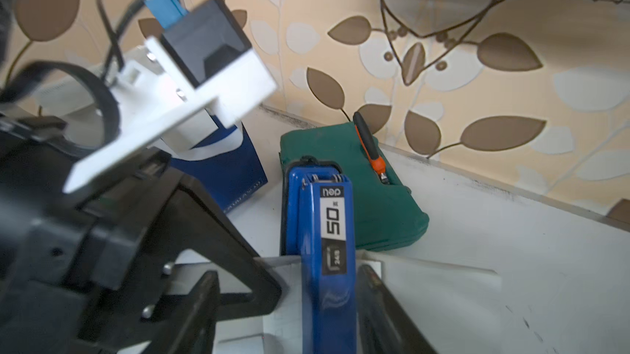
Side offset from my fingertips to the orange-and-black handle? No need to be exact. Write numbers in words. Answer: One hundred sixty-one millimetres to the right
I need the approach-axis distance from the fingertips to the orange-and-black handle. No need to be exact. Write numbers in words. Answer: Three hundred three millimetres
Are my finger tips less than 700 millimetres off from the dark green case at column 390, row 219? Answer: Yep
